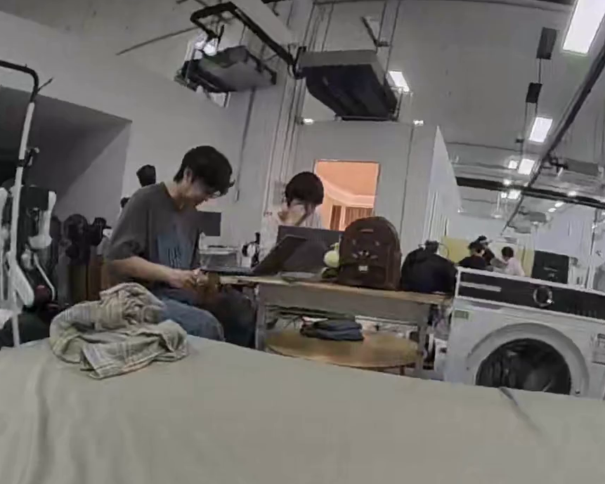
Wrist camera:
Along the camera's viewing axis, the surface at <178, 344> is 89.3 cm out.
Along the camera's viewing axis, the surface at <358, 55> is 503.3 cm out.
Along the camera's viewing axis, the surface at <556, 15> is 471.7 cm out.
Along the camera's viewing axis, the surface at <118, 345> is 79.6 cm out.
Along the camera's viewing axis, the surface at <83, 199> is 509.3 cm out.
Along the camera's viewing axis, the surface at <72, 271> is 436.4 cm out.
